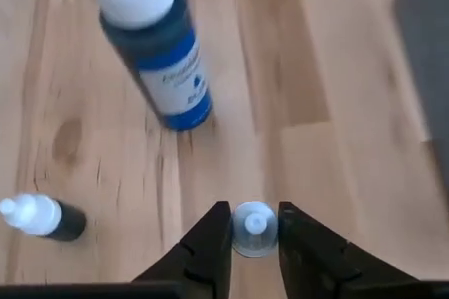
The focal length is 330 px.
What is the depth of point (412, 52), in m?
0.19
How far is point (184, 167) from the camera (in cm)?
18.0
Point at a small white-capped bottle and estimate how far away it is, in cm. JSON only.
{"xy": [254, 219], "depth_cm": 9.6}
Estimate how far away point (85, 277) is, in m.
0.16
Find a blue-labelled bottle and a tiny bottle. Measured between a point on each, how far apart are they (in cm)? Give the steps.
Blue-labelled bottle: at (145, 17), depth: about 10.9 cm
Tiny bottle: at (38, 214), depth: about 13.8 cm
Offset in the image plane: about 8.9 cm
Depth offset = 13.8 - 10.9 = 2.9 cm
Straight-line distance = sqrt(offset in the image plane^2 + depth offset^2) = sqrt(8.9^2 + 2.9^2) = 9.4 cm
